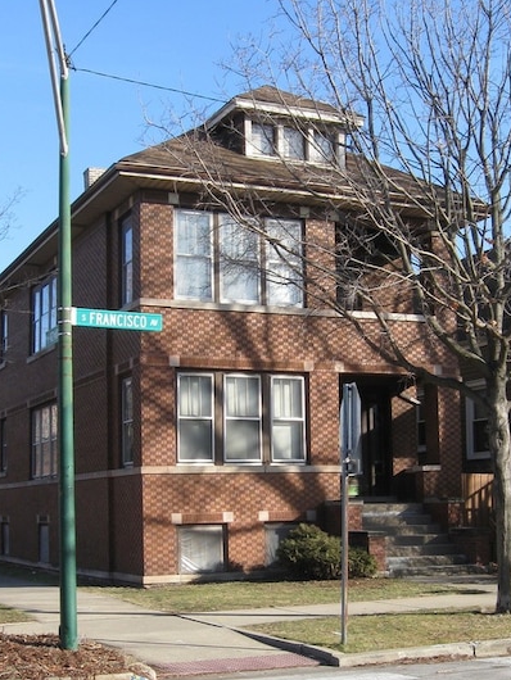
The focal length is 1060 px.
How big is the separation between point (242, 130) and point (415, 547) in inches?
355

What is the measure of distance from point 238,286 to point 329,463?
384cm

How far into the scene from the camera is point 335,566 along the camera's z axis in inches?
736

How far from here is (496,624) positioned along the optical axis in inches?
495

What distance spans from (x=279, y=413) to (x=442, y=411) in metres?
3.62

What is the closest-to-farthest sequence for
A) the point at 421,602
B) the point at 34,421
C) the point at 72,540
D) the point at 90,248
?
the point at 72,540 → the point at 421,602 → the point at 90,248 → the point at 34,421

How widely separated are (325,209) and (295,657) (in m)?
10.6

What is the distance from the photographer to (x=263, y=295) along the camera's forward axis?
66.8ft

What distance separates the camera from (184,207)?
19.8 metres

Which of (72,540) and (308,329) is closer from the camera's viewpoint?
(72,540)

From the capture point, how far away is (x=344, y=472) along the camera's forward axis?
440 inches

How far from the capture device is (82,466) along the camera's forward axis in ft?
73.2

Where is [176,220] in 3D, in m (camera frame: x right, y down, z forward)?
(-1.46, -2.23, 19.76)

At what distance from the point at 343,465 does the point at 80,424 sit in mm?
12095

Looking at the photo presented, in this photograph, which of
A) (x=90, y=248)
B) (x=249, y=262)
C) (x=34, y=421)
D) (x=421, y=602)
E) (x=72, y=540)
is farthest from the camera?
(x=34, y=421)

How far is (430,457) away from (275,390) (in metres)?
3.82

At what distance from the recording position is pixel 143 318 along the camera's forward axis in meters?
11.5

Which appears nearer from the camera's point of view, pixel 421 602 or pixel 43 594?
pixel 421 602

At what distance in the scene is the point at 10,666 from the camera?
10.1m

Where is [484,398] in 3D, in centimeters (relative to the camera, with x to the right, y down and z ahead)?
(307, 78, 1411)

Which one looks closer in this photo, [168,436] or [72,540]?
[72,540]

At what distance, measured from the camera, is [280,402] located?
2042 cm

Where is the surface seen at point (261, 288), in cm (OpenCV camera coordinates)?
(11, -100, 2033)
